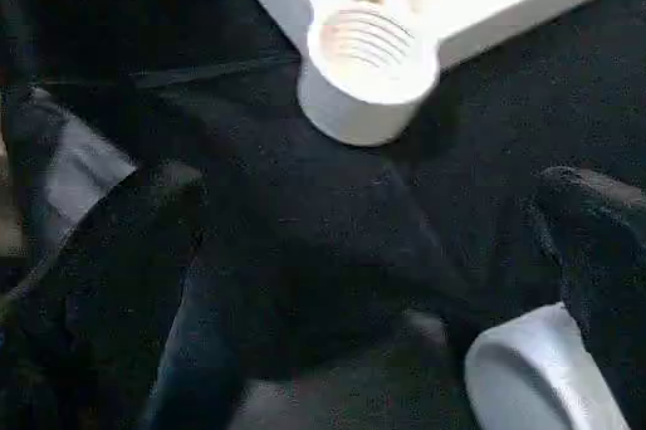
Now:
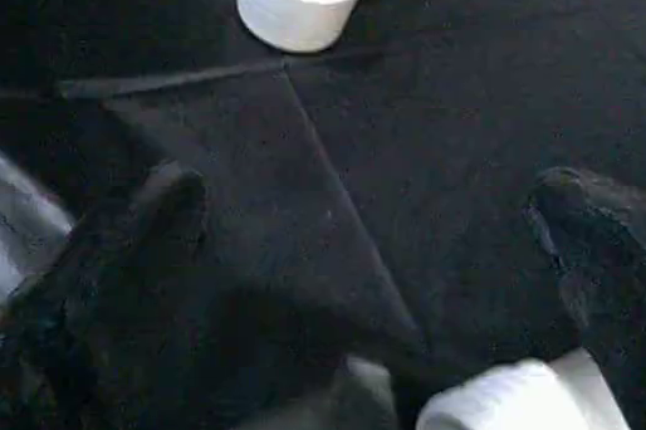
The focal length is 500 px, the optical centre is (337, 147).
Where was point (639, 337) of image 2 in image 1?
on the gripper
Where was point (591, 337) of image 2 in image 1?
on the gripper
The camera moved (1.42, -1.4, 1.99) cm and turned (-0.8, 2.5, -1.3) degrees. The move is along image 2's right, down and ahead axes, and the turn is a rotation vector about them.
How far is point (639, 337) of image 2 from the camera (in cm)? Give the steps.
Match in image 1: it moves with the camera, so can't triangulate
Estimated depth ≈ 7.1 cm
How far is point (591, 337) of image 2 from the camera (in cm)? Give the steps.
Match in image 1: it moves with the camera, so can't triangulate
Estimated depth ≈ 8.2 cm
